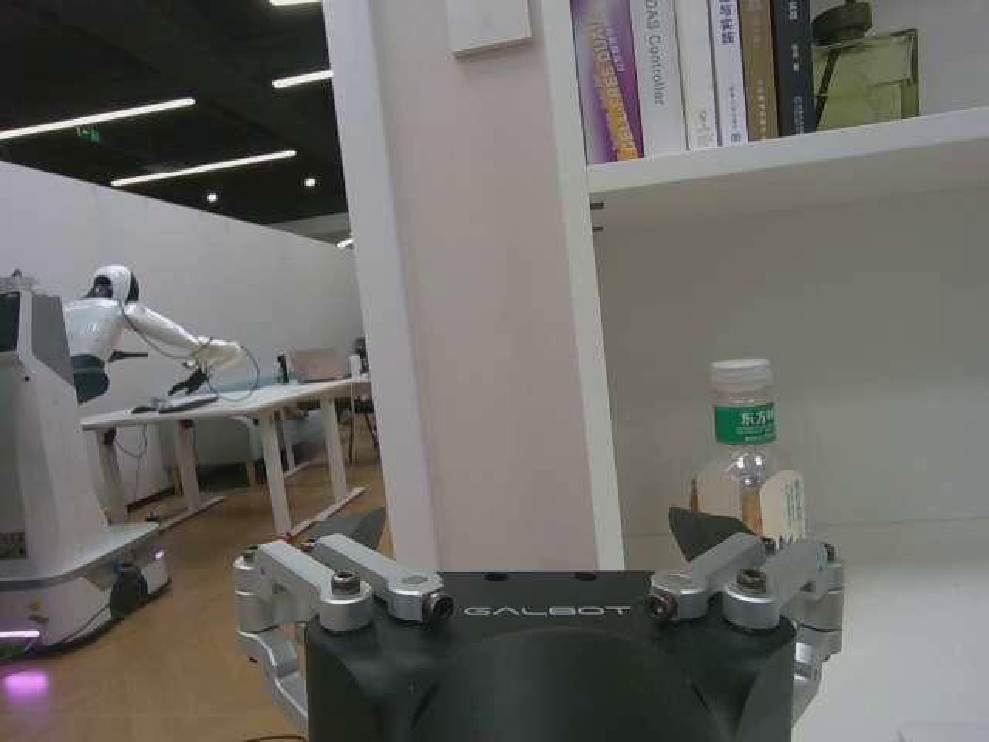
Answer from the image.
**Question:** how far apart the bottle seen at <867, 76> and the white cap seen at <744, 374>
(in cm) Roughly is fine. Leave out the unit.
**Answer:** 26

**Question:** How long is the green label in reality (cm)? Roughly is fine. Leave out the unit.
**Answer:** 4

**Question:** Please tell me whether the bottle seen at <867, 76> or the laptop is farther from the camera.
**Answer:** laptop

